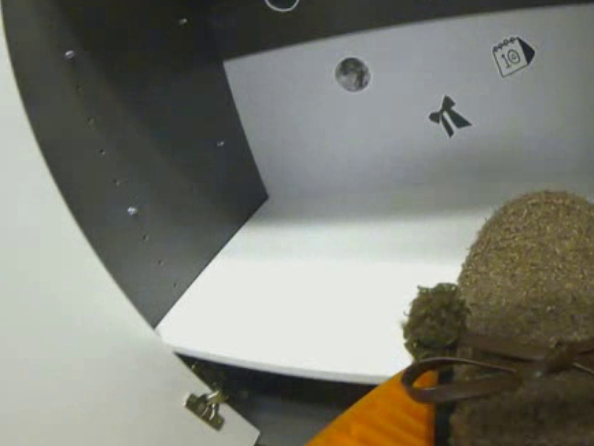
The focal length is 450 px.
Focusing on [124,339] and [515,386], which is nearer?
[515,386]

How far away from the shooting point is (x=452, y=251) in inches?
14.56

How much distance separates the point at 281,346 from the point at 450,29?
0.37 meters

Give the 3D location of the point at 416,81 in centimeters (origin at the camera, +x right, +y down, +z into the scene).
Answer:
(12.2, -17.1, 43.2)

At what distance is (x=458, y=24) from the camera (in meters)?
0.37

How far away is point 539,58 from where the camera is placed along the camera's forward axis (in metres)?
0.36

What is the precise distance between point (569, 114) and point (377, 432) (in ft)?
1.40

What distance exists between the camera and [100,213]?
352mm

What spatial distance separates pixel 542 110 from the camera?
389 mm

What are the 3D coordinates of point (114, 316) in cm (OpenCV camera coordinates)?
(-15.8, 8.9, 33.9)

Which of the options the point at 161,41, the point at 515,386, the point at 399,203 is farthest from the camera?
the point at 399,203

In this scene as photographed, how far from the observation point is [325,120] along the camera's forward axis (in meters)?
0.51

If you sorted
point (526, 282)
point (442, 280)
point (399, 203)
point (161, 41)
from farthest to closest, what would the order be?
point (399, 203), point (161, 41), point (442, 280), point (526, 282)

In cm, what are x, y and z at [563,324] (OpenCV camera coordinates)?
(7.5, 3.7, 10.9)

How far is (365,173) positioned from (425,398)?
1.459ft

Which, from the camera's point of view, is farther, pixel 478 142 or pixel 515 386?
pixel 478 142

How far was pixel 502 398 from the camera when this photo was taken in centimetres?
9.5

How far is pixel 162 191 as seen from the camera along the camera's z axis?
0.43m

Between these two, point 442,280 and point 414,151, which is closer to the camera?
point 442,280

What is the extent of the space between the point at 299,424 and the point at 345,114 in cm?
41.4

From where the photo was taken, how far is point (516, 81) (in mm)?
384

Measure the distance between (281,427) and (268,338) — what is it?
212 millimetres

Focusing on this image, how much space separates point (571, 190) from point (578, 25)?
0.20 m
